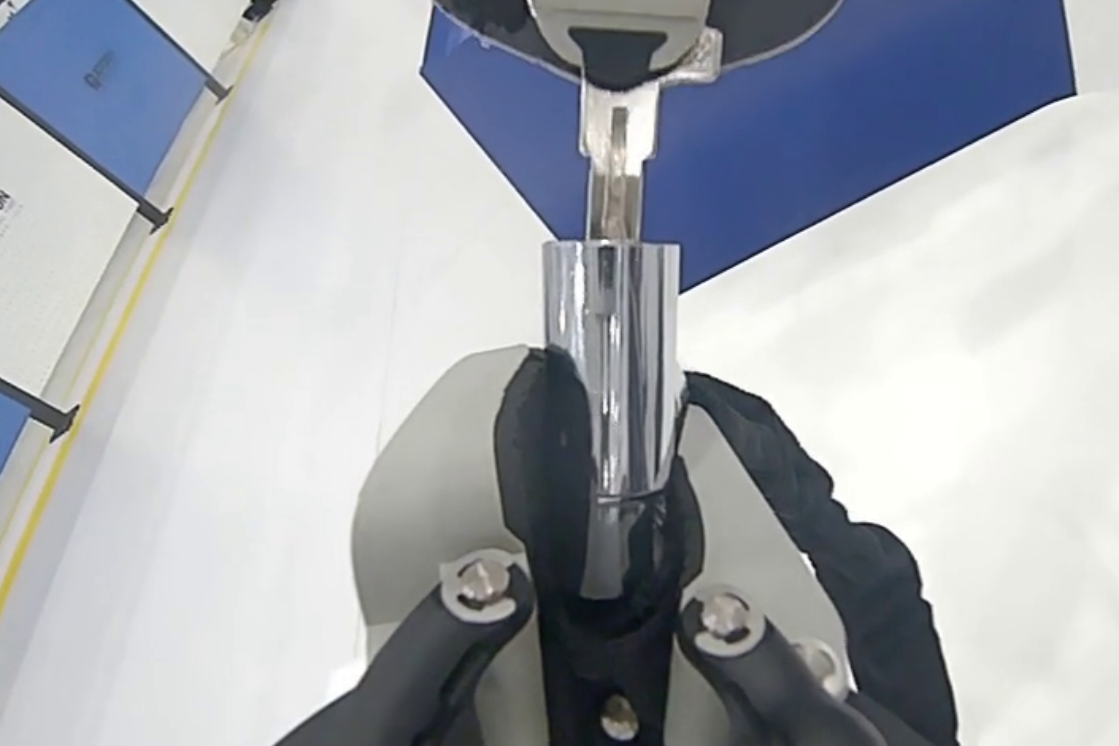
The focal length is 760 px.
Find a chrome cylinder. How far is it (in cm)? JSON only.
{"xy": [613, 297], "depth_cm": 10.3}
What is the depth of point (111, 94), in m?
3.990
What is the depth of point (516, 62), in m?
0.515
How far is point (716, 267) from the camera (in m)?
0.630
